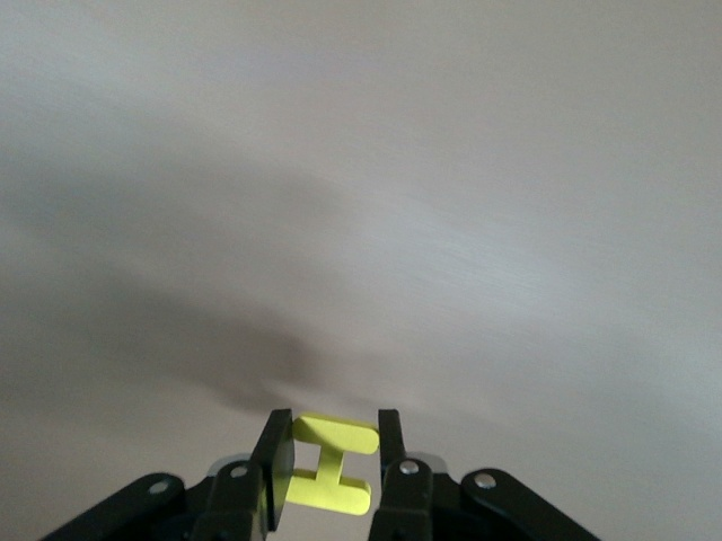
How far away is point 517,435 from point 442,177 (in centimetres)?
13.7

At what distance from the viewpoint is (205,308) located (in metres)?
0.199

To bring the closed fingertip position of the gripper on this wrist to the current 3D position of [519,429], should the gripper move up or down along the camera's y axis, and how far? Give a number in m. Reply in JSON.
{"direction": "down", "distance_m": 0.022}

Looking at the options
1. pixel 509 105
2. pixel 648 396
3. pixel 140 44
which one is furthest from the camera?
pixel 648 396

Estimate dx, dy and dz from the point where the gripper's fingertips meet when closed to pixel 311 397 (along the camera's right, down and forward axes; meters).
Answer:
(-0.014, 0.000, 0.046)

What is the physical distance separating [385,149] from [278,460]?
137mm

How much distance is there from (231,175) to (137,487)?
0.425 feet

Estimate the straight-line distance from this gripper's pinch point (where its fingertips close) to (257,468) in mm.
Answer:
51

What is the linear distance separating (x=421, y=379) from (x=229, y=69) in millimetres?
168

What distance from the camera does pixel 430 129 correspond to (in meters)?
0.201

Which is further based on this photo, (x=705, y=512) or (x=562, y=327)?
(x=705, y=512)

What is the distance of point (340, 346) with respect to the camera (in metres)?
0.208

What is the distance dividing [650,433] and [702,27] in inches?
8.13

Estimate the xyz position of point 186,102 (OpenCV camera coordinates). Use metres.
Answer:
(-0.077, -0.074, 0.188)

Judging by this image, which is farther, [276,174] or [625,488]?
[625,488]

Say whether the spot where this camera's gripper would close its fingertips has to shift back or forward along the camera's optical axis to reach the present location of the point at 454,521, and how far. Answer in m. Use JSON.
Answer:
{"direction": "back", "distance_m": 0.059}

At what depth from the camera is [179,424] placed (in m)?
0.205

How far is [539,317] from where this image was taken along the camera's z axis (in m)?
0.218

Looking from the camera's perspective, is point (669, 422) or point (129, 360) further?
point (669, 422)

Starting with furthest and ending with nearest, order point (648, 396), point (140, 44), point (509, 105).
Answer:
point (648, 396) > point (509, 105) > point (140, 44)

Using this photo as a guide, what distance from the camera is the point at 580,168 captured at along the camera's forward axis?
21.1 cm

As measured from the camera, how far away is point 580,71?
0.673 feet

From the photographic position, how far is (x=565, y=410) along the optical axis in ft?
0.741

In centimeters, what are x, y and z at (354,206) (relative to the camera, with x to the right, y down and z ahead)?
(-0.4, -3.0, 20.1)

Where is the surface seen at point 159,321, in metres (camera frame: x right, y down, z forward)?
(-0.093, 0.023, 0.198)

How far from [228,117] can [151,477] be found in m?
0.145

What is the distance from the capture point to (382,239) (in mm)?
205
